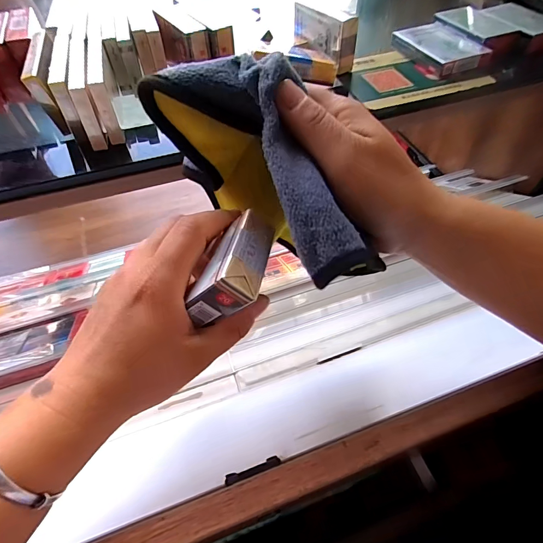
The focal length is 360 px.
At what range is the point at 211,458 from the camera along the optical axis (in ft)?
0.891

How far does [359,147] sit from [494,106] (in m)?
0.647

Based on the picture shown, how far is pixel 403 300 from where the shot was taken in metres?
0.380

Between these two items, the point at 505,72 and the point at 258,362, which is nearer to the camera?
the point at 258,362

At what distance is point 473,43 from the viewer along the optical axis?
422mm

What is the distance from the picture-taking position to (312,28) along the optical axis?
1.369ft

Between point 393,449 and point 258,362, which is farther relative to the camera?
point 258,362

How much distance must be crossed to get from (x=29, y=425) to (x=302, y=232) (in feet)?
0.510

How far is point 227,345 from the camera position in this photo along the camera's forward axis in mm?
202

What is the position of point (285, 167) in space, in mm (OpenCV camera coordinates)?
(7, -52, 181)

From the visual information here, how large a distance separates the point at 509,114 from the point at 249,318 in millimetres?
685

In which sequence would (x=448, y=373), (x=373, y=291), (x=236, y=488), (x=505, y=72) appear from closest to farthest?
(x=236, y=488)
(x=448, y=373)
(x=373, y=291)
(x=505, y=72)

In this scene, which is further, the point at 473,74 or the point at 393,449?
the point at 473,74

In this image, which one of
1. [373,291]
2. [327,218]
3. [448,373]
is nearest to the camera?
[327,218]

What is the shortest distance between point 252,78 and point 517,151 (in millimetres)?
647

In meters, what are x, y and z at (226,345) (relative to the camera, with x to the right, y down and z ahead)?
(-0.025, 0.041, 0.201)

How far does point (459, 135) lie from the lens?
0.752 meters

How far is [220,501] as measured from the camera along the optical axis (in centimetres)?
19.3

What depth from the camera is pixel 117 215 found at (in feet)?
2.925

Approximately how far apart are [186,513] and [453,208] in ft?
0.706

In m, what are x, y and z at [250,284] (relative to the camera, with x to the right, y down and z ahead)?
(-0.010, 0.006, 0.177)

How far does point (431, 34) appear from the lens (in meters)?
0.431

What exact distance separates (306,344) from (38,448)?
0.756ft
